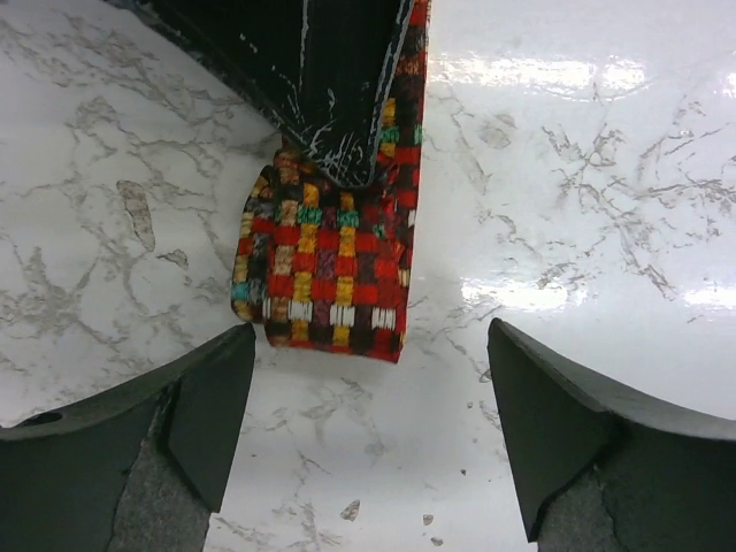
pixel x=651, y=498 depth (from camera) (millimeters) = 62
true distance pixel x=497, y=183 to pixel x=651, y=498 (millimeters) = 125
estimated depth of pixel x=86, y=291 (millimeters) = 170
